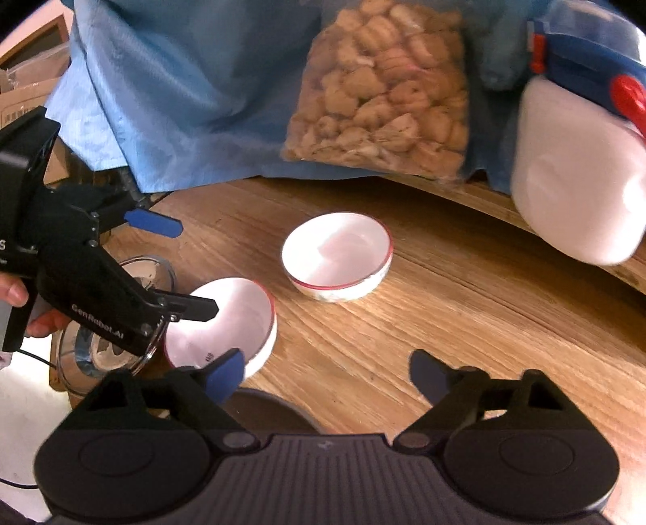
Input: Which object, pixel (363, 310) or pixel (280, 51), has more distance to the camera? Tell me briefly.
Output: Looks like pixel (280, 51).
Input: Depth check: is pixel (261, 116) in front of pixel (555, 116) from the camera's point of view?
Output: no
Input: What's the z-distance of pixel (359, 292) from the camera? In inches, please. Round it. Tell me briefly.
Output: 8 inches or so.
